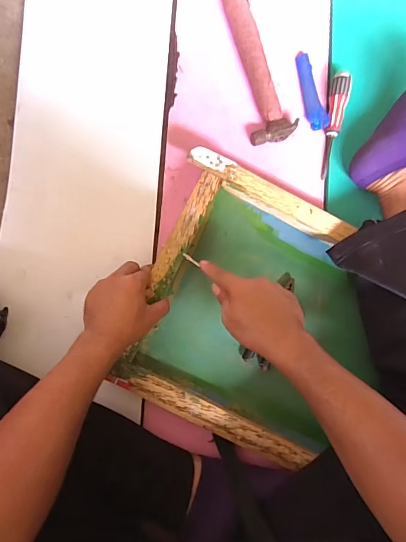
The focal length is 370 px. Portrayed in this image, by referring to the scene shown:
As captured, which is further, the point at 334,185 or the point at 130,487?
the point at 334,185

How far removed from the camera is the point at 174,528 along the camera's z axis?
1.558ft

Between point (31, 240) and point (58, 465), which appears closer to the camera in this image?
point (58, 465)

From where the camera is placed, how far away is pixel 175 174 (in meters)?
0.603

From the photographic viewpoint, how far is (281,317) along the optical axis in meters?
0.452

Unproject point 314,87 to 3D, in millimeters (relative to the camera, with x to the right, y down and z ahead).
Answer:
(184, -305, 634)

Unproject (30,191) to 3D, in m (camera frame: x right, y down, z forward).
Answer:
(-0.265, -0.122, 0.561)

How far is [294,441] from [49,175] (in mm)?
545

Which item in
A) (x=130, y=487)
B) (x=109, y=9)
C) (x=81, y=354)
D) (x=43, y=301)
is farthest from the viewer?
(x=109, y=9)

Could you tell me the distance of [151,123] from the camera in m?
0.601

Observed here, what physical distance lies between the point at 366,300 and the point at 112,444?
0.426 meters

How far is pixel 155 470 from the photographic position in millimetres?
503

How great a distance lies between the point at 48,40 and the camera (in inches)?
23.13

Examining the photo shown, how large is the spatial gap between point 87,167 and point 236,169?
0.235 m

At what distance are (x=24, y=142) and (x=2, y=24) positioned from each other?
199 millimetres

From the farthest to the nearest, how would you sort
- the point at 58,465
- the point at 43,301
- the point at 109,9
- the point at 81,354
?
the point at 109,9, the point at 43,301, the point at 81,354, the point at 58,465

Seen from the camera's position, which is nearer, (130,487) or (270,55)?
(130,487)

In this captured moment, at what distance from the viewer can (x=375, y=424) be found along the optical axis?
36.7 cm

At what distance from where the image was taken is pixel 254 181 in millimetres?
582

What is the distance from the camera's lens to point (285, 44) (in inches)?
25.43

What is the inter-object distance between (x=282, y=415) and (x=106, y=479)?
0.264 m

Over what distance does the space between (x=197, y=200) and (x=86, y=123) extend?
0.221m

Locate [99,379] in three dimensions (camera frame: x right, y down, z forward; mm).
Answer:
(-122, 128, 433)
